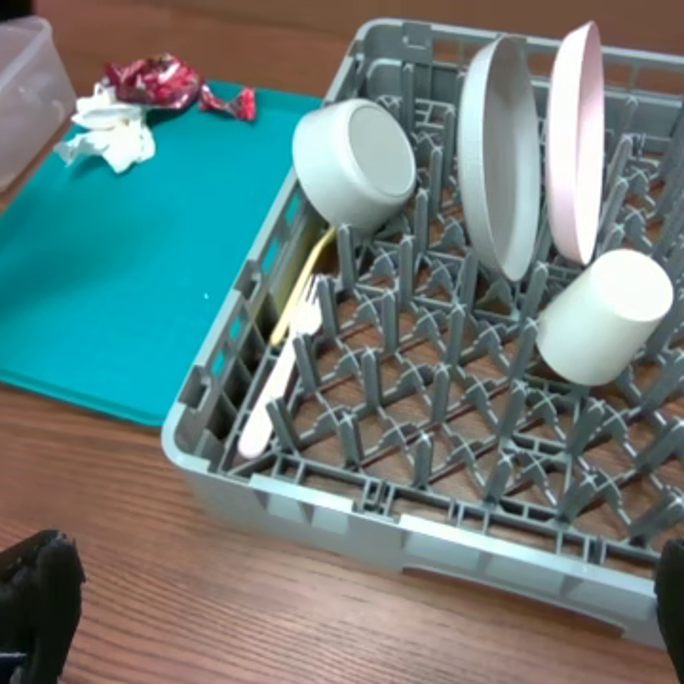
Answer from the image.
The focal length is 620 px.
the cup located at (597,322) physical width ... 0.062 metres
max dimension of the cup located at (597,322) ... 0.101 metres
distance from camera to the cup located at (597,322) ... 0.412 metres
